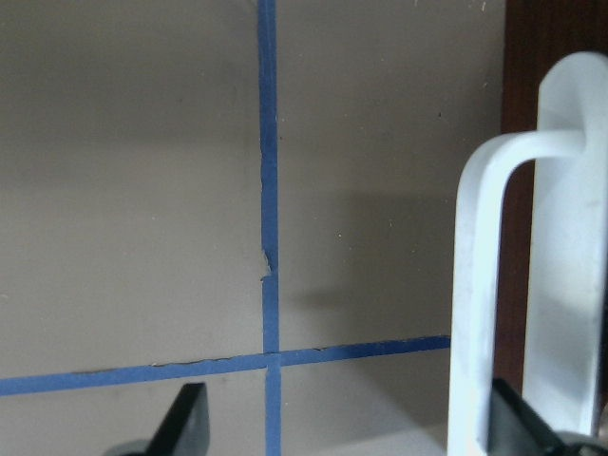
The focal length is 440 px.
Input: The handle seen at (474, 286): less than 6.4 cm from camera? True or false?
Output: False.
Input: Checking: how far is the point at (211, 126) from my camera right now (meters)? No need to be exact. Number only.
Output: 0.24
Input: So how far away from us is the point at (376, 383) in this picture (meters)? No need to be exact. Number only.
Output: 0.30
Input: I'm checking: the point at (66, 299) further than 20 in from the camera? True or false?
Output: False.
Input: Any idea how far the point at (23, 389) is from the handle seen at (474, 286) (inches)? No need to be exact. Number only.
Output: 10
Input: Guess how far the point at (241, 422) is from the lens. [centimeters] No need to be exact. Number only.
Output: 28
